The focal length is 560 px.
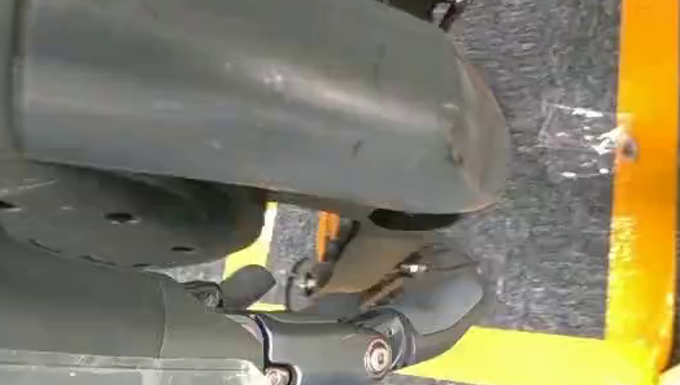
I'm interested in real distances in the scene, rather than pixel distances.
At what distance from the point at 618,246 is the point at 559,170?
10.2cm

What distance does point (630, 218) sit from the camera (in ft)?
1.91

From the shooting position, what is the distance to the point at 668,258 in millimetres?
559

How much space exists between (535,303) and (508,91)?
252mm

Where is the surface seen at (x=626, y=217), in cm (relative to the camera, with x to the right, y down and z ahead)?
(29.7, 2.6, 58.5)

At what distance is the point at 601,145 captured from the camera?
2.018 ft

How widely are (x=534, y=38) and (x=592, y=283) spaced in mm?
300

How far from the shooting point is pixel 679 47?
0.61 meters

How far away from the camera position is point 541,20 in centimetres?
68.3

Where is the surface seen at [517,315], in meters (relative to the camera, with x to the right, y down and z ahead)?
(0.187, 0.130, 0.596)

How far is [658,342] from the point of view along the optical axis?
21.25 inches

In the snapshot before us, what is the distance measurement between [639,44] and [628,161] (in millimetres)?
140

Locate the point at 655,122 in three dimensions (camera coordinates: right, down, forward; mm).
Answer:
(337, -75, 601)

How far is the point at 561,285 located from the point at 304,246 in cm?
30.7

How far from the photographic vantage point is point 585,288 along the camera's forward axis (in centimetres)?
57.8

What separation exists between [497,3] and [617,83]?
18.2cm

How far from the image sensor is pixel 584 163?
2.021ft

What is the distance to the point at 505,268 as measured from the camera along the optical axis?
24.19 inches
